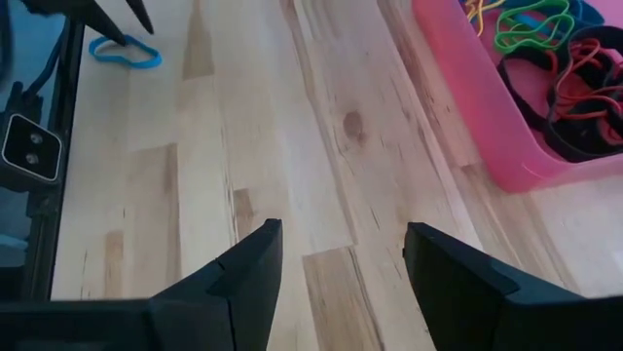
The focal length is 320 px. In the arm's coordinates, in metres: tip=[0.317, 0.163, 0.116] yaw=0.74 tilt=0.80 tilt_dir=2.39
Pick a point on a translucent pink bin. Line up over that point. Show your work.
Translucent pink bin: at (527, 167)
Going straight down, the gripper lands at: (348, 278)
Gap right in the picture ≈ 0.118 m
Gap up in the picture ≈ 0.061 m
Picture right, in the arm's axes = (cos(yaw), sin(yaw)) = (cos(0.74), sin(0.74)) = (0.738, 0.674)
Picture up, in the arm's axes = (-sin(yaw), cos(yaw)) = (-0.674, 0.738)
Move = gap right × picture right + gap up × picture up = 0.118 × (0.738, 0.674) + 0.061 × (-0.674, 0.738) = (0.046, 0.125) m
Target = tip + move = (0.317, 0.163) + (0.046, 0.125) = (0.363, 0.288) m
Distance to move = √(0.046² + 0.125²) = 0.133 m
Lined up to begin with (within 0.02 m)? 0.133 ≥ 0.02, so no
